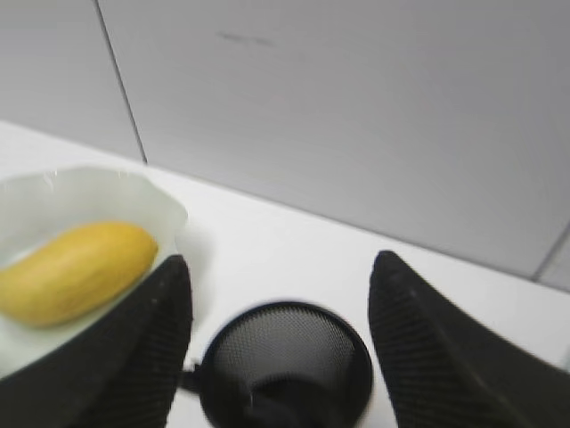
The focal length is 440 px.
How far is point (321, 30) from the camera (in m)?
0.288
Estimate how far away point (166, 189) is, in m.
0.434
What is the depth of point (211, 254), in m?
0.363
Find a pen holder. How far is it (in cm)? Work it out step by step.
Pixel: (285, 361)
Endpoints: (200, 364), (371, 364)
Apparent size = 371 - 200 = 171 px
Real size ≈ 8.1 cm
Distance = focal length × real size / apparent size = 440 × 8.1 / 171 = 20.8 cm
